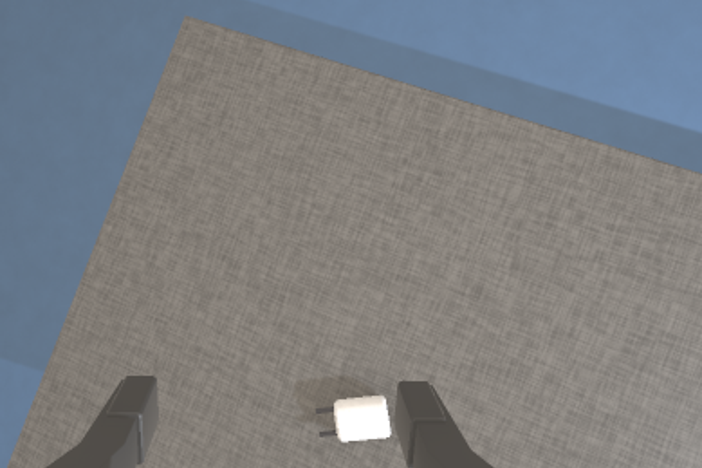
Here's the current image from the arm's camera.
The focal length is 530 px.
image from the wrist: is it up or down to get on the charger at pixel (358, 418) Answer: Down.
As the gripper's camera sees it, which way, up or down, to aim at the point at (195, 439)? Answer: Down.
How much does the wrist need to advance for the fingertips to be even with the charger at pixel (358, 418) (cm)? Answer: 23.2cm.
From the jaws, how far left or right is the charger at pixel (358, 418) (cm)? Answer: Right by 6.2cm.
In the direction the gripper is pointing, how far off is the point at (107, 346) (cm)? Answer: 31.2cm.
